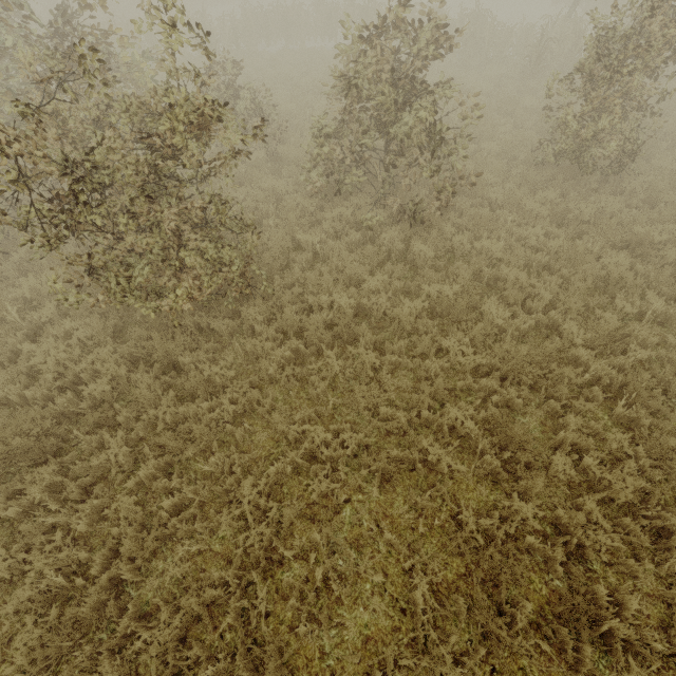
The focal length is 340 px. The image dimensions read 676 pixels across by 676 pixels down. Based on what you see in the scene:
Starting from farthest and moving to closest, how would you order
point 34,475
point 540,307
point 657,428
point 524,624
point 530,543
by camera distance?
point 540,307 → point 657,428 → point 34,475 → point 530,543 → point 524,624

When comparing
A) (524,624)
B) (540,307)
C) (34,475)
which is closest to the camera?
(524,624)

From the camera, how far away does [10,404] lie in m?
5.49

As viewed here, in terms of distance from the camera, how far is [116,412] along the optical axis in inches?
212

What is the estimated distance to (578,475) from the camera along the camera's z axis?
460 centimetres

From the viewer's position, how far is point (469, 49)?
15.6m

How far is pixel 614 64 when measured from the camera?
19.3ft

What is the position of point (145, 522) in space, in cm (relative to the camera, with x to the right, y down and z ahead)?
(-249, 238, 437)

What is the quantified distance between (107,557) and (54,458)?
1625 millimetres

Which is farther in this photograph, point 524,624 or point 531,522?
point 531,522

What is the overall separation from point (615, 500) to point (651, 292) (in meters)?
4.13

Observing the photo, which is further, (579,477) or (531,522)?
(579,477)

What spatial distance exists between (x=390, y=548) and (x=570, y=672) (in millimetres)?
2007

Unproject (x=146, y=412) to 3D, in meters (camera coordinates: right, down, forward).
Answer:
(-2.93, 1.14, 5.17)

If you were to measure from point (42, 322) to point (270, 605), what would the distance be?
650cm

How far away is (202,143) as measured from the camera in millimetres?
4125

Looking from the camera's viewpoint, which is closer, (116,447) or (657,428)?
(116,447)

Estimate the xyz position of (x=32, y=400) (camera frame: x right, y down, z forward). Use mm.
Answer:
(-4803, 987, 5309)

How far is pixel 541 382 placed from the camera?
17.4 feet

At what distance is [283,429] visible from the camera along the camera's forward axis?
496cm

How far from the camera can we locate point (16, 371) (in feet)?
18.3

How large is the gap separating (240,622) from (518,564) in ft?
10.6

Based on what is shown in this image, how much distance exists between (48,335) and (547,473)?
8581 mm
